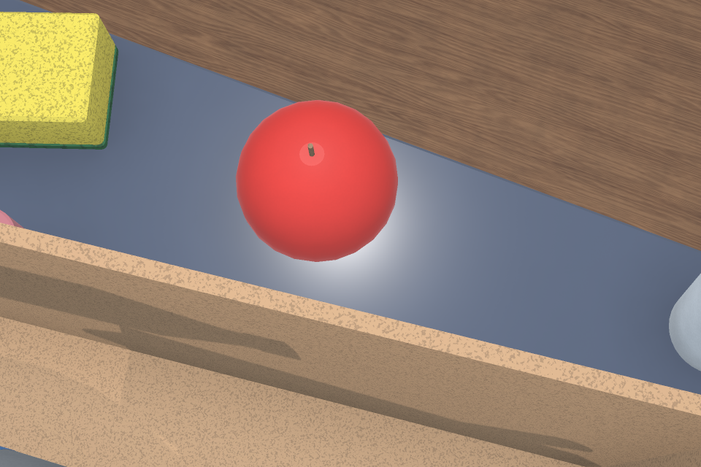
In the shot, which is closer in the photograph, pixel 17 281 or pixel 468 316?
pixel 17 281

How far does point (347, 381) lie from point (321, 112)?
5.39 inches

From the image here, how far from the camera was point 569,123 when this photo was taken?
1507 millimetres

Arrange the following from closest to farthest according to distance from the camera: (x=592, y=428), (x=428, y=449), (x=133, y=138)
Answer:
(x=592, y=428), (x=428, y=449), (x=133, y=138)

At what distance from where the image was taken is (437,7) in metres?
1.575

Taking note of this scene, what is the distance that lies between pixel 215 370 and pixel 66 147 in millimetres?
154

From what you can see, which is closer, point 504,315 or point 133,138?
point 504,315

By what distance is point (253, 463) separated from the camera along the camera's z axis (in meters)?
0.461

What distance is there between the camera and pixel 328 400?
0.464m

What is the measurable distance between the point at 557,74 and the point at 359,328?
4.427 ft

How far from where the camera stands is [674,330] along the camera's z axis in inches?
18.29

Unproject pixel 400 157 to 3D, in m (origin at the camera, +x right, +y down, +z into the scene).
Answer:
(0.027, -0.041, 0.508)

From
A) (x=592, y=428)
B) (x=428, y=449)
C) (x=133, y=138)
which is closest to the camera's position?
(x=592, y=428)

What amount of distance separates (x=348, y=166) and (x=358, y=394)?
0.105 m

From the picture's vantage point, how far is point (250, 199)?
44.2 centimetres

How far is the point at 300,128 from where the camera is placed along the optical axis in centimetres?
43.6

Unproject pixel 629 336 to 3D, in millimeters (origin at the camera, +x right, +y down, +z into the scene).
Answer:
(143, 53, 476)

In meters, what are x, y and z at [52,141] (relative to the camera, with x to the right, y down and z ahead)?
(-0.163, -0.050, 0.506)

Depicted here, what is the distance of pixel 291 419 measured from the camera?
0.466 m

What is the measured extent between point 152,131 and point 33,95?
67mm

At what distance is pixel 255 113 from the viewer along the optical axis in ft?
1.701

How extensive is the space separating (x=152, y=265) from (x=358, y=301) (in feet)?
0.753
